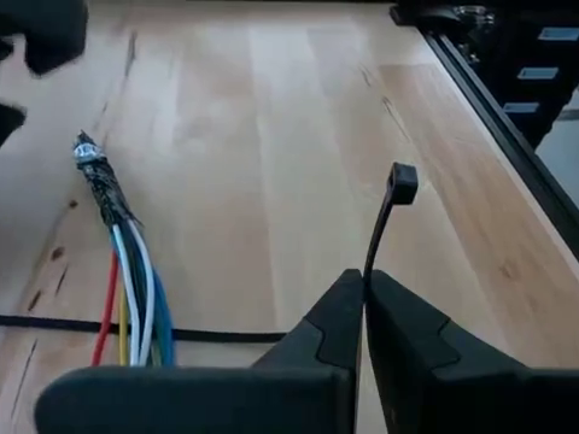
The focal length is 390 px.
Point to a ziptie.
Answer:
(375, 236)

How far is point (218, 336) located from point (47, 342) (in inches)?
2.37

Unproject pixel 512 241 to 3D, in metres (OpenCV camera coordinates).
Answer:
(0.108, 0.012, 0.179)

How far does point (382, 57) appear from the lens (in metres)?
0.295

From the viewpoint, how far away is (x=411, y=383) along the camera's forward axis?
0.207 ft

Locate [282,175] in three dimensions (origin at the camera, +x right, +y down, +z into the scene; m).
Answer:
(-0.003, -0.022, 0.206)

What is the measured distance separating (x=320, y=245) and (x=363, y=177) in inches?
2.03

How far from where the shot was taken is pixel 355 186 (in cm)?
20.2

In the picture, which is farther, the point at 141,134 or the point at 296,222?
the point at 141,134

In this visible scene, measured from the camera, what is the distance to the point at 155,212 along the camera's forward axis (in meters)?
0.188

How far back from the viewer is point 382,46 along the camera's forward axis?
30.7cm

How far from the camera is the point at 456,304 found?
15.7 centimetres

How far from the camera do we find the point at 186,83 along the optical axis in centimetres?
26.0

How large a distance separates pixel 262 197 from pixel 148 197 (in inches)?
2.13

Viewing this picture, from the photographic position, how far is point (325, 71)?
277 mm

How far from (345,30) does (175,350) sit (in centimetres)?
28.4

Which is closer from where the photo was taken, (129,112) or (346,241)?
(346,241)

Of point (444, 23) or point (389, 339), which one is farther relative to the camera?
point (444, 23)
